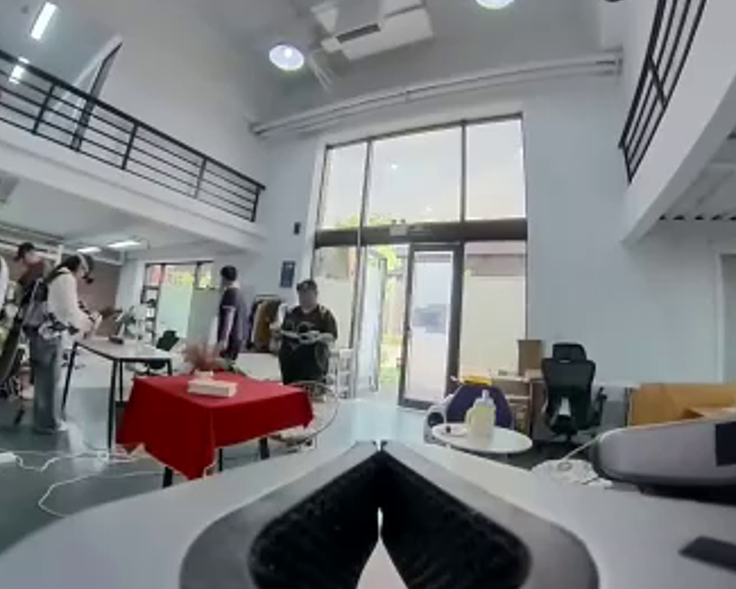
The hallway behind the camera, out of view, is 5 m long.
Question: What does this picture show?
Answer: It shows a bright, high-ceilinged room with tall windows, a few people standing, several tables and a black office chair, seen past a dark gripper in the foreground.

Question: Now find how far pixel [209, 78] is from the red-clothed table @ [211, 417].
Answer: My estimate is 5.87 metres.

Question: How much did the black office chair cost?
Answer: Can't tell from the photo.

Question: What distance separates the red-clothed table @ [211, 417] from the camera?
Answer: The depth is 1.38 metres.

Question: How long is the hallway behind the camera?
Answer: The hallway behind the camera is 5 m long.

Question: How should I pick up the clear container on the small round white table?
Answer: Grip it gently around its body and lift it straight up, keeping it upright in case it holds liquid.

